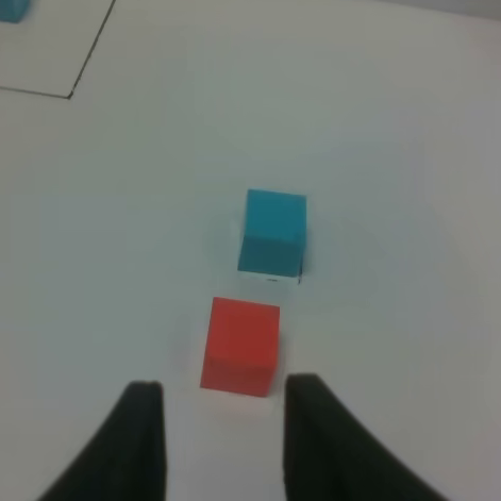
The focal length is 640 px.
(1) how much distance between gripper fingers and the red block at pixel [240, 356]
Solution: The red block at pixel [240, 356] sits 8.8 inches from the gripper's fingertips.
(2) whats the distance to the blue block at pixel [273, 245] from the gripper fingers
Solution: Distance from the claw tips to the blue block at pixel [273, 245] is estimated at 11.3 inches.
